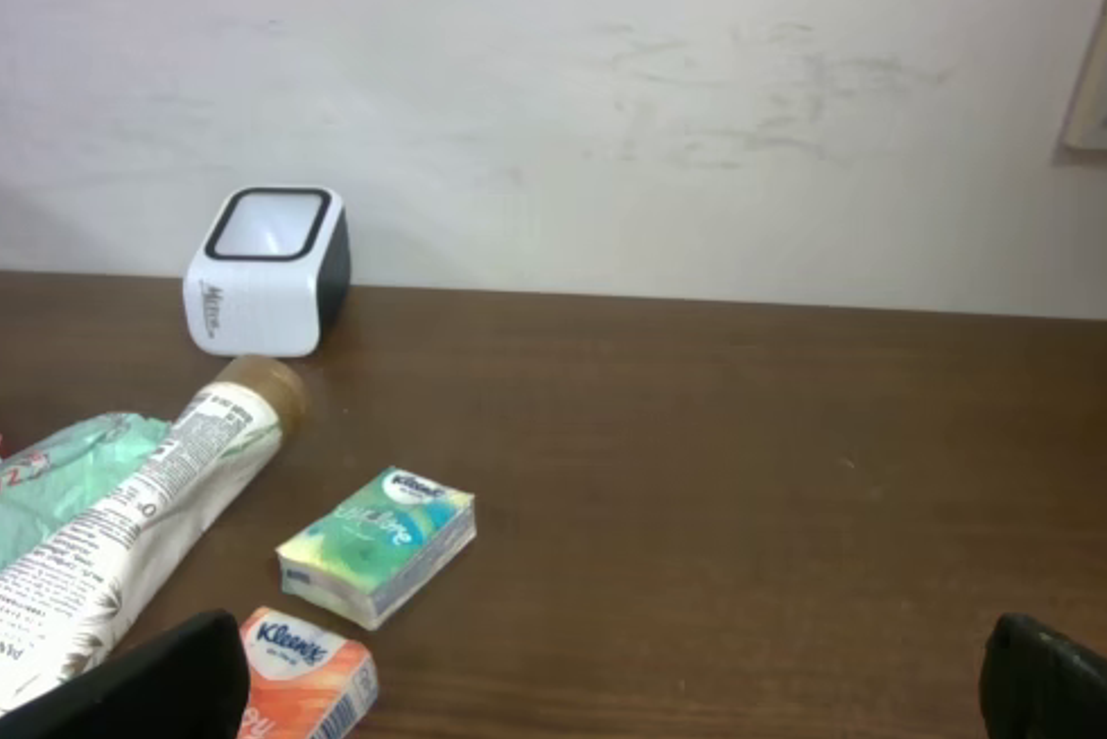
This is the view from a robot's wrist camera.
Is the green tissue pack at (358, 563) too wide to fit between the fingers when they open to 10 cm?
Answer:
No
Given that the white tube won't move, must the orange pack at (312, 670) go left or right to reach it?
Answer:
Left
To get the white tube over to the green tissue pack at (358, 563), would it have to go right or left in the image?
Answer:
Right
